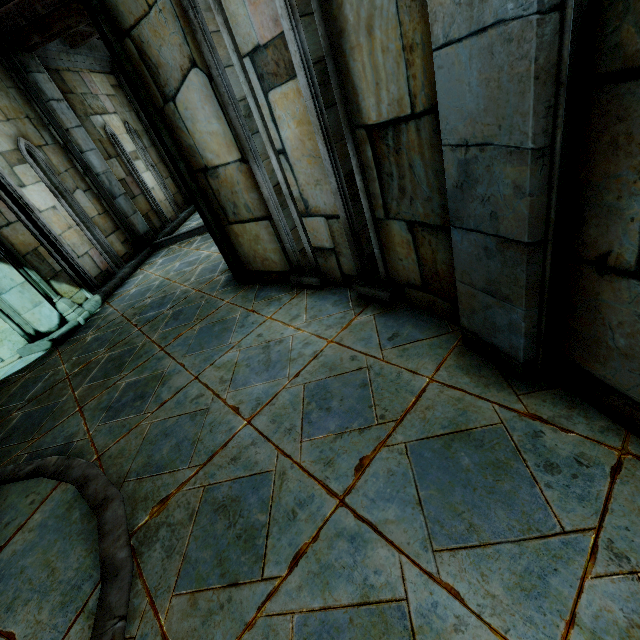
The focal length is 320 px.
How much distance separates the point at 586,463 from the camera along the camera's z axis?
4.80ft

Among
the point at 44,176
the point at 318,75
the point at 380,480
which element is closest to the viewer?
the point at 380,480

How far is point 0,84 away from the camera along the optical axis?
208 inches

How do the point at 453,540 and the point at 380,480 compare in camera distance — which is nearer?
the point at 453,540

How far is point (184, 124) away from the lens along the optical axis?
3.15 meters

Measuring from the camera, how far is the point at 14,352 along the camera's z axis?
4.86 metres

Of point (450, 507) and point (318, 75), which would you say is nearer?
point (450, 507)

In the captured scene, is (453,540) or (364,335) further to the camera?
(364,335)

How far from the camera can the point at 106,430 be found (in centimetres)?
281

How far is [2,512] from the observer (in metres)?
2.44

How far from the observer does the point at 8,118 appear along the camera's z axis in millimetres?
5246

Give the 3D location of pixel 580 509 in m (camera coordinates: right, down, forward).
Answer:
(1.09, 0.79, 1.34)

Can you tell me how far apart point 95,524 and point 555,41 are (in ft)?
10.8

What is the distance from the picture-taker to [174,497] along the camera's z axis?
6.70 ft

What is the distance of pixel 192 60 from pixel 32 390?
13.4ft

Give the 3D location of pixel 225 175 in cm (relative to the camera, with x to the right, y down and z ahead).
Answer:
(-98, -150, 332)

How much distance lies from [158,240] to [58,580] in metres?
7.15

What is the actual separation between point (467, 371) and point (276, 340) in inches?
66.4

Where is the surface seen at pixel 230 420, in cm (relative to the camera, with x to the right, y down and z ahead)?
(-68, 76, 241)

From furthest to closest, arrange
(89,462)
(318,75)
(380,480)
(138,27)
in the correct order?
1. (138,27)
2. (89,462)
3. (318,75)
4. (380,480)

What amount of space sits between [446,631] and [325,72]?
9.95ft

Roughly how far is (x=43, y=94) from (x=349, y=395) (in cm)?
789

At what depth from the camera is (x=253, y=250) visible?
12.7 ft
